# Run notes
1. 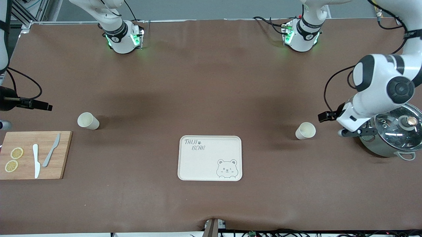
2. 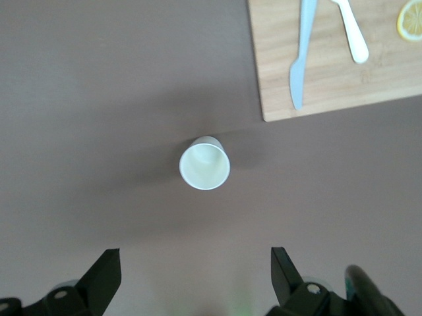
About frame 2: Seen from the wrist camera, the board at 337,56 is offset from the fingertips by 20.9 cm to the right.
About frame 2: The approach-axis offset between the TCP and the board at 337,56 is 25.6 cm.
